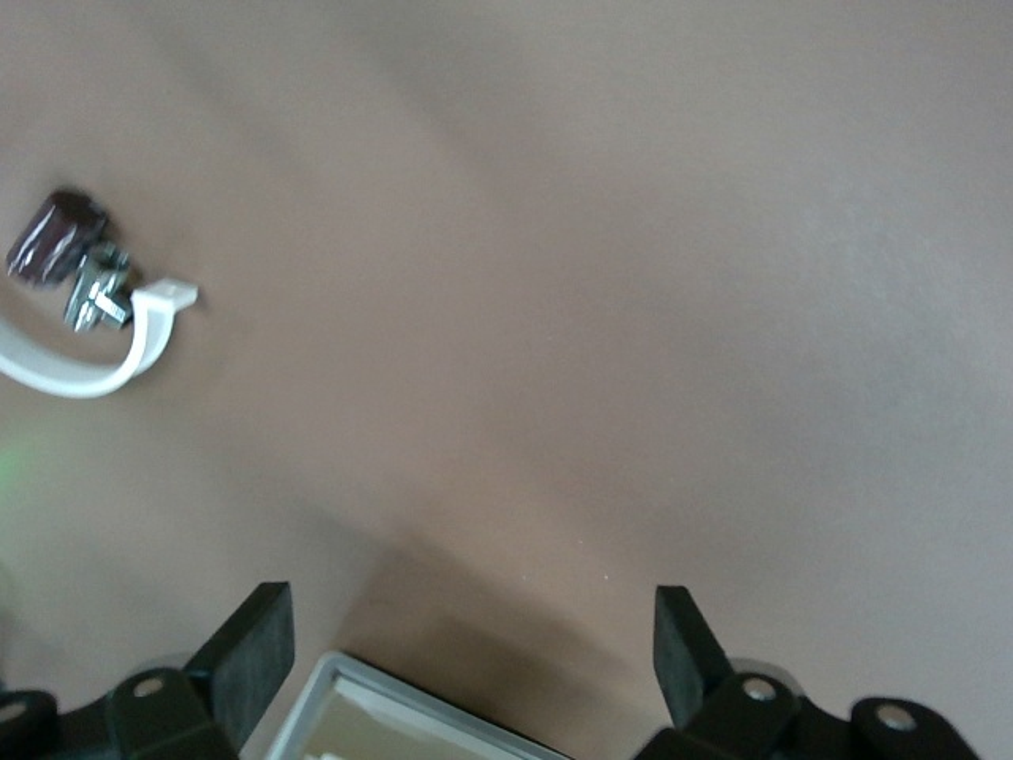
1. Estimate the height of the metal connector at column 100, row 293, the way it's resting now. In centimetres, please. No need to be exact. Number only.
2
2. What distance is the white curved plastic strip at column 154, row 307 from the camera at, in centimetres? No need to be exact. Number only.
35
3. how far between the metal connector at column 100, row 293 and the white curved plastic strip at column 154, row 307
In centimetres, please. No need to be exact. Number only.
4
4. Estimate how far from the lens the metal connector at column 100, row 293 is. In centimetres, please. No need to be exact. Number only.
36
